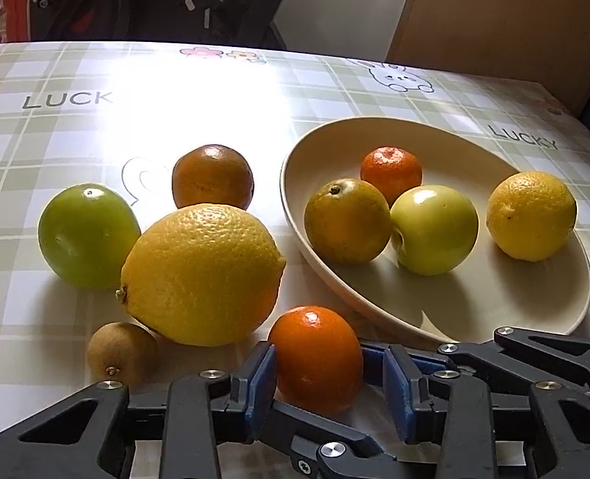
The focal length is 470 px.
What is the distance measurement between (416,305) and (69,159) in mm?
219

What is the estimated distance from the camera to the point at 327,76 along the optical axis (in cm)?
42.0

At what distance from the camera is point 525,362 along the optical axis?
159 mm

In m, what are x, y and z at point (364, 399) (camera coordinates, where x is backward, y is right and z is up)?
(-0.189, 0.029, -0.067)

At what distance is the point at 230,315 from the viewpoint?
0.551 ft

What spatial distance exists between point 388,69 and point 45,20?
101.7cm

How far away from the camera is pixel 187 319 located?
0.164 m

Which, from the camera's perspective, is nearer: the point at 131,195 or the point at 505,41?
the point at 131,195

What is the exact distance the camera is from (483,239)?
27.8 cm

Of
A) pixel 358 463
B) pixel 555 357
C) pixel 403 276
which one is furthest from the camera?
pixel 403 276

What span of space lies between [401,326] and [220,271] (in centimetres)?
7.8

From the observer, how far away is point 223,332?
0.558 feet

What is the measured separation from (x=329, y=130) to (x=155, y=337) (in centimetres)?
17.2

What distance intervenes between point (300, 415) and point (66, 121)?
0.857 ft

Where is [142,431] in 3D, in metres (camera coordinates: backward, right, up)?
(-0.094, -0.034, -0.042)

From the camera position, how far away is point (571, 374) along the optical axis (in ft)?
0.458

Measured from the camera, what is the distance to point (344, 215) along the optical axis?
0.215 metres

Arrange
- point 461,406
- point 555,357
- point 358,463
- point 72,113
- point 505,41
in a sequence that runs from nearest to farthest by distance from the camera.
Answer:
1. point 461,406
2. point 358,463
3. point 555,357
4. point 72,113
5. point 505,41

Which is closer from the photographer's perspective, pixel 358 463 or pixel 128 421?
pixel 128 421

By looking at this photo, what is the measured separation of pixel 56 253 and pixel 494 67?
63.5cm

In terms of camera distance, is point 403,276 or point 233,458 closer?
point 233,458

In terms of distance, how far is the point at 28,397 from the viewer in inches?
6.13

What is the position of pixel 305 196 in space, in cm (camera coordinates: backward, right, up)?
(-26.3, 0.6, 2.4)
